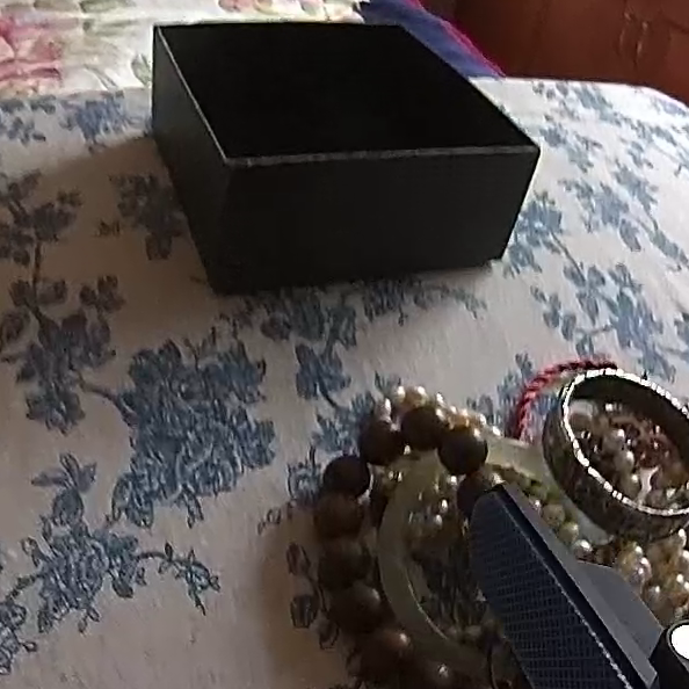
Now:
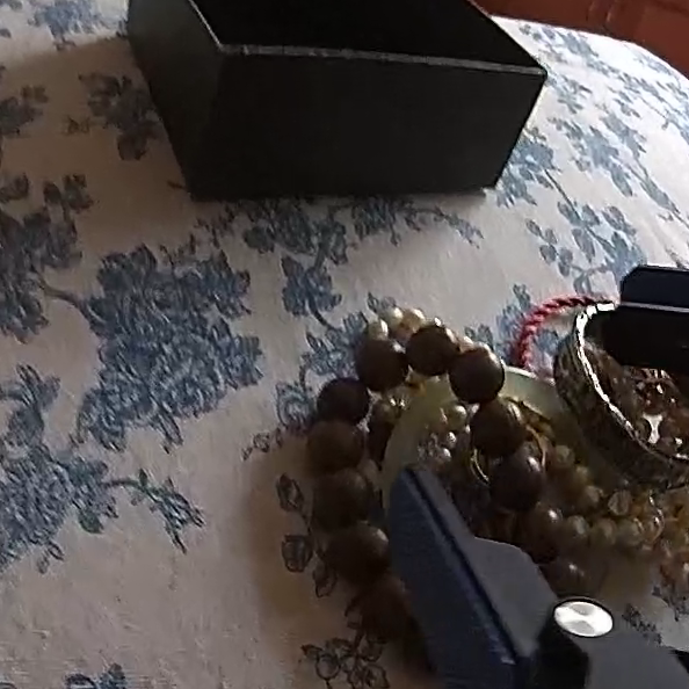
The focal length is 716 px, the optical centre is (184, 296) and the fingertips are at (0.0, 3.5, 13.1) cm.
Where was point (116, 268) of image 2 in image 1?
[145, 363]
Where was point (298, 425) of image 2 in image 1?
[306, 499]
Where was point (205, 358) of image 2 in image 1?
[225, 443]
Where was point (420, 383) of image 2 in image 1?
[419, 456]
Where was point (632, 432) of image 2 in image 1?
[611, 491]
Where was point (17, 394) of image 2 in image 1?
[60, 480]
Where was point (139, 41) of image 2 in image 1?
[164, 140]
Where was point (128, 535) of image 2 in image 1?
[155, 599]
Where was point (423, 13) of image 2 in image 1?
[425, 99]
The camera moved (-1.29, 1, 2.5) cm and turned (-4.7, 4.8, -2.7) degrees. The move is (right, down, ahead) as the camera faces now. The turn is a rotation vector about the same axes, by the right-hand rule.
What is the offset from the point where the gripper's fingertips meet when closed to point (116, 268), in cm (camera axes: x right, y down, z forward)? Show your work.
In image 1: (145, 363)
Lens distortion: small
Corrected for the turn = (145, 363) rotated by (4.7, -4.8, 2.7) degrees = (83, 301)
Shift in x = 83 - 116 = -33 px
Pixels from centre = 83 - 184 = -101 px
Depth = (focal length * move right - pixels from centre * move ahead) / shift = (716 * (-1.29) - (-101) * 2.5) / (-33) = (-923.64 - (-252.5)) / (-33) = -671.14 / (-33) = 20.3 cm
Right of the camera = (x - centre x) * depth / focal length = (116 - 184) * 20.3 / 716 = -1.9 cm
Down from the camera = (y - centre y) * depth / focal length = (268 - 296) * 20.3 / 716 = -0.8 cm
Offset = (right, down, depth) - fingertips = (-1.9, -0.8, 20.3) - (0.0, 3.5, 13.1) = (-1.9, -4.3, 7.2) cm
Would closing now pinch that exact spot? no
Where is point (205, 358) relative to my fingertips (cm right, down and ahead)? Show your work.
In image 1: (225, 443)
Lens distortion: small
Corrected for the turn = (225, 443) rotated by (4.7, -4.8, 2.7) degrees = (159, 383)
Shift in x = 159 - 205 = -46 px
Pixels from centre = 159 - 184 = -25 px
Depth = (focal length * move right - pixels from centre * move ahead) / shift = (716 * (-1.29) - (-25) * 2.5) / (-46) = (-923.64 - (-62.5)) / (-46) = -861.14 / (-46) = 18.7 cm
Right of the camera = (x - centre x) * depth / focal length = (205 - 184) * 18.7 / 716 = 0.5 cm
Down from the camera = (y - centre y) * depth / focal length = (358 - 296) * 18.7 / 716 = 1.6 cm
Offset = (right, down, depth) - fingertips = (0.5, 1.6, 18.7) - (0.0, 3.5, 13.1) = (0.5, -1.9, 5.6) cm
Would closing now pinch that exact spot? no
